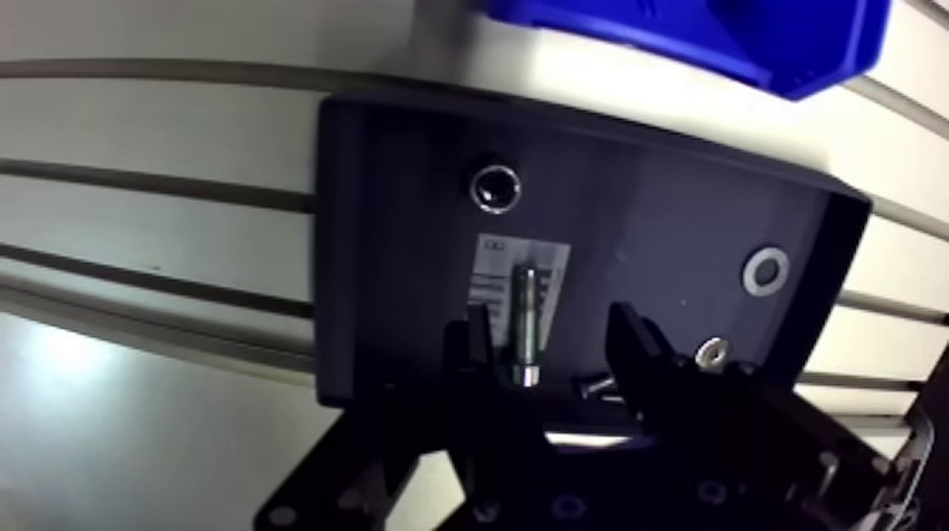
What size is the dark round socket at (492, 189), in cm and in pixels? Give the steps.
True size ≈ 1.8 cm
Opposite edges: (469, 189), (520, 189)
Size in the image = 520 − 469 = 51 px
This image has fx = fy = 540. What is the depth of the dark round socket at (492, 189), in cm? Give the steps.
Depth = focal length × true size ÷ size in the image = 540 × 1.8 ÷ 51 = 19.1 cm
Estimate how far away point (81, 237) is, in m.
0.218
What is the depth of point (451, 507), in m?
0.276
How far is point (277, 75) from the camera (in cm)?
18.9
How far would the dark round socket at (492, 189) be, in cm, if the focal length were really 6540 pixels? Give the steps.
Depth = focal length × true size ÷ size in the image = 6540 × 1.8 ÷ 51 = 230.8 cm
